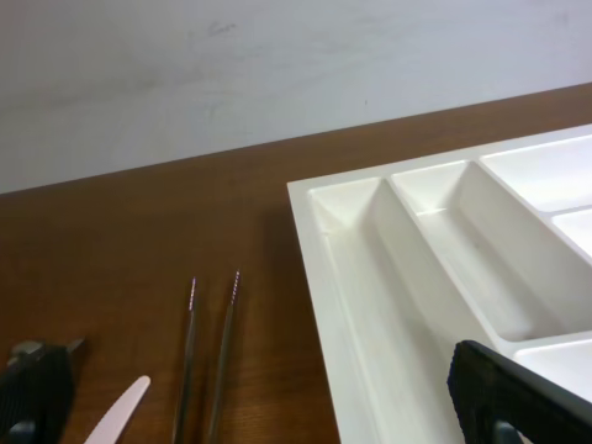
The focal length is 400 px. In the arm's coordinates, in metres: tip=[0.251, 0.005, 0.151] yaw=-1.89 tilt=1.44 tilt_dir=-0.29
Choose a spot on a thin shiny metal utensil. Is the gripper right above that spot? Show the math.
Thin shiny metal utensil: at (231, 307)
Spot straight below the gripper: below the picture
Gap right in the picture ~ -0.058 m
Gap up in the picture ~ 0.181 m
Picture right, in the arm's axes = (cos(yaw), sin(yaw)) = (cos(-1.89), sin(-1.89)) = (-0.314, -0.949)
Picture up, in the arm's axes = (-sin(yaw), cos(yaw)) = (0.949, -0.314)
Move = gap right * picture right + gap up * picture up = -0.058 * (-0.314, -0.949) + 0.181 * (0.949, -0.314) = (0.190, -0.002) m
Goal = tip + move = (0.251, 0.005) + (0.190, -0.002) = (0.441, 0.003) m
Distance to move = sqrt(0.190**2 + (-0.002)**2) = 0.190 m
Lined up (within 0.02 m)? 0.190 >= 0.02, so no
